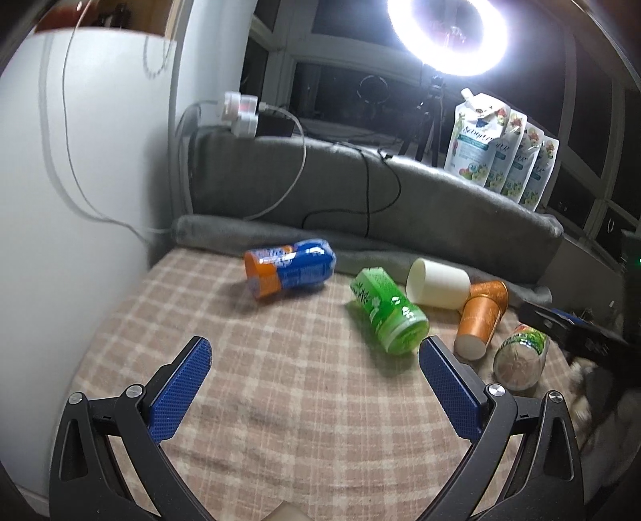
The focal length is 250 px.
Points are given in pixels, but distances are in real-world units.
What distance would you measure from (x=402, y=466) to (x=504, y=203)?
1.526 ft

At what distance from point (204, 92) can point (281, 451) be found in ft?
2.07

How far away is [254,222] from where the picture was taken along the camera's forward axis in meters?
0.41

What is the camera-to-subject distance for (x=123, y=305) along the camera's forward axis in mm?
272

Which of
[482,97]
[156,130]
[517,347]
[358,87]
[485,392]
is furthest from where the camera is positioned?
[358,87]

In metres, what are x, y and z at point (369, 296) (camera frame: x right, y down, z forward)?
(0.070, 0.039, 0.318)

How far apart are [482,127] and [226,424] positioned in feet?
2.21

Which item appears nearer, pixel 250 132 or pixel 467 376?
pixel 467 376

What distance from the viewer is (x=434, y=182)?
363mm

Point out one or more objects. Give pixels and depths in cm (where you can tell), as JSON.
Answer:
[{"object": "white power strip", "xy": [240, 115], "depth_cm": 32.4}, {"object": "cream cup", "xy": [438, 282], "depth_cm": 34.4}, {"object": "checked cloth", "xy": [279, 381], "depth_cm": 24.3}, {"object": "green cup", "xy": [389, 315], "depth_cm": 28.4}, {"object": "white wall", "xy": [60, 200]}, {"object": "ring light", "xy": [448, 31]}]

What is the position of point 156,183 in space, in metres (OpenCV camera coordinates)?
(-0.296, -0.155, 0.369)

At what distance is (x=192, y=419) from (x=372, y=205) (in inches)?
15.39

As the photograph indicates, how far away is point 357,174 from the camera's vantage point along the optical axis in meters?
0.37

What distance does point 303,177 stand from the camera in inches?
15.13

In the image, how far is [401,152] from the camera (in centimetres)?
44.0

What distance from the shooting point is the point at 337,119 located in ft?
3.30

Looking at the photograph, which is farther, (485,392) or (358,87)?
(358,87)

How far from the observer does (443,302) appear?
0.36m
